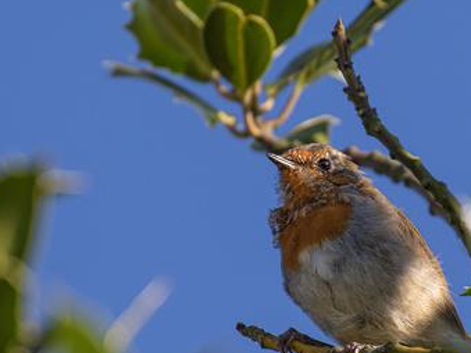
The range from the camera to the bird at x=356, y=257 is 733 millimeters.
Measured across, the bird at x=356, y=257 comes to 72 millimeters.
